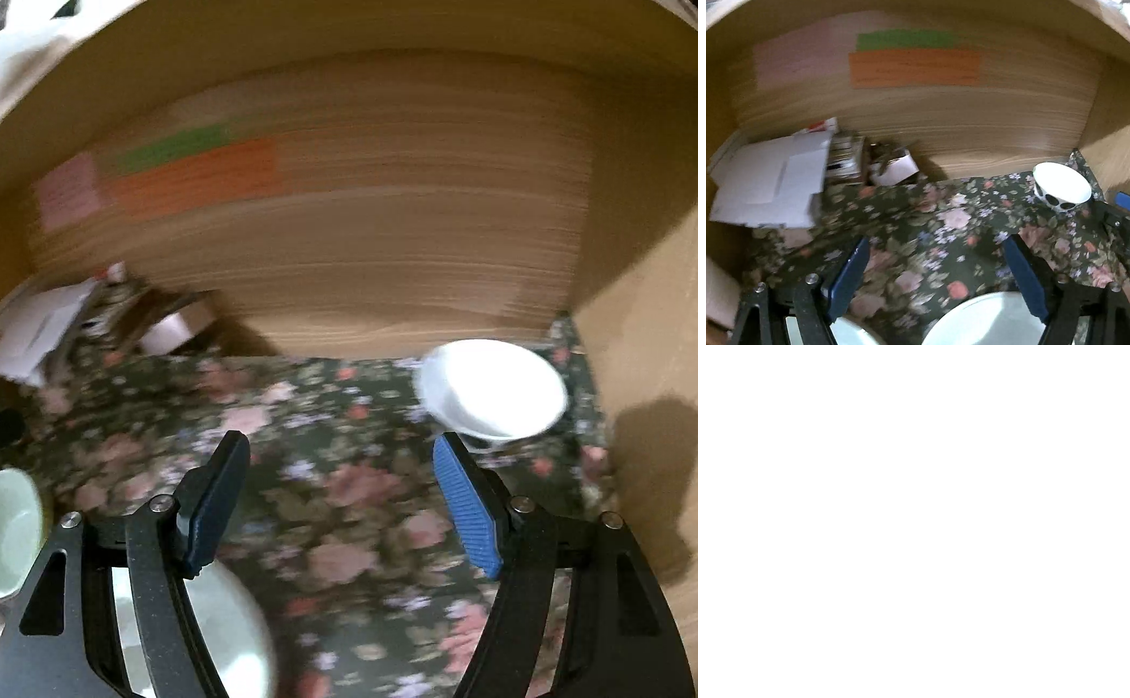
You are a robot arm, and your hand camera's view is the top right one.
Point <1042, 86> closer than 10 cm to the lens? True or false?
False
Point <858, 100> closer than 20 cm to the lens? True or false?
False
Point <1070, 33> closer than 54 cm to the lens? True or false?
True
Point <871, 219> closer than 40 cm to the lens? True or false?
True
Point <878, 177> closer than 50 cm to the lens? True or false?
True
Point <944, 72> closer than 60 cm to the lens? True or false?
True
